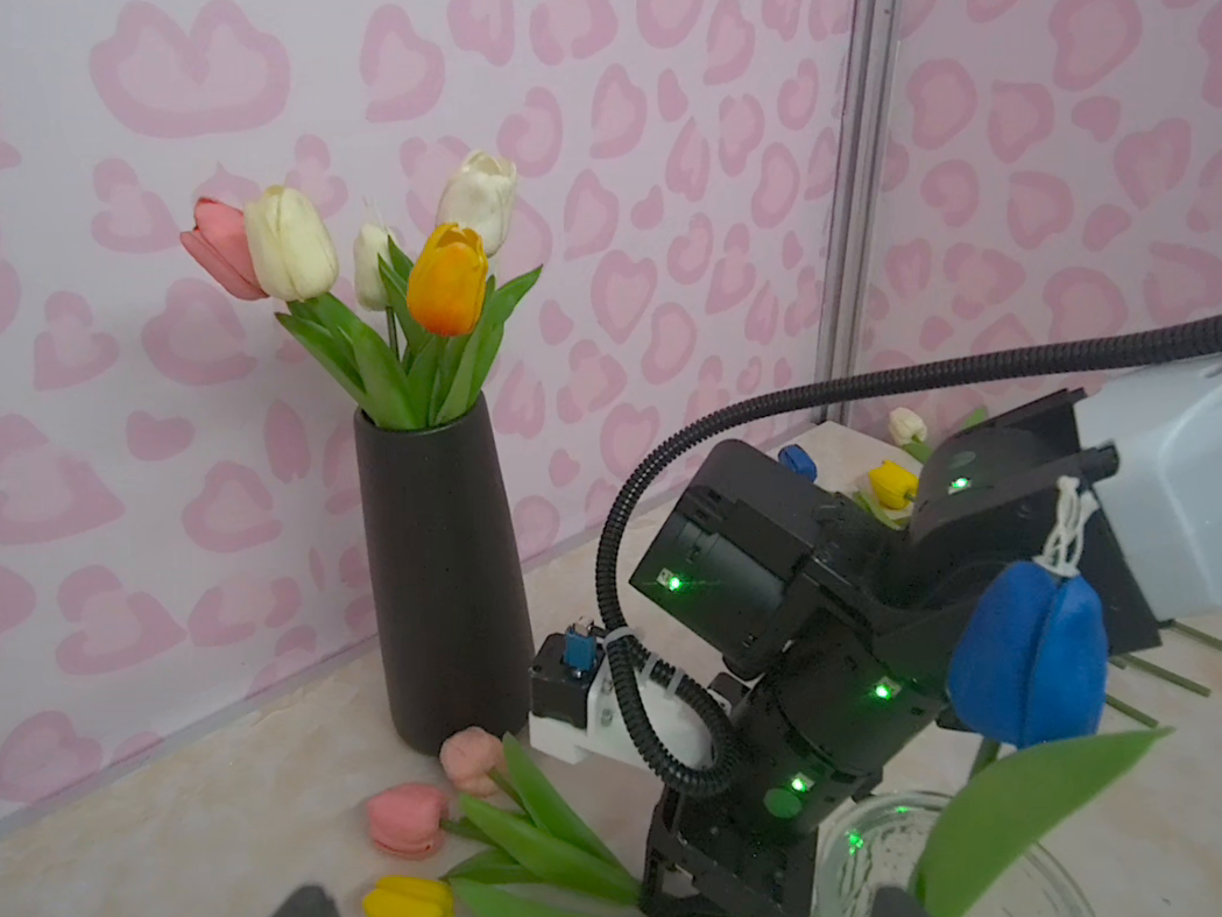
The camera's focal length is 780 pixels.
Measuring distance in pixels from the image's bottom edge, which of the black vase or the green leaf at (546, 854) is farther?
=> the black vase
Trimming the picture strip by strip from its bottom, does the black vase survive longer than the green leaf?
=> yes
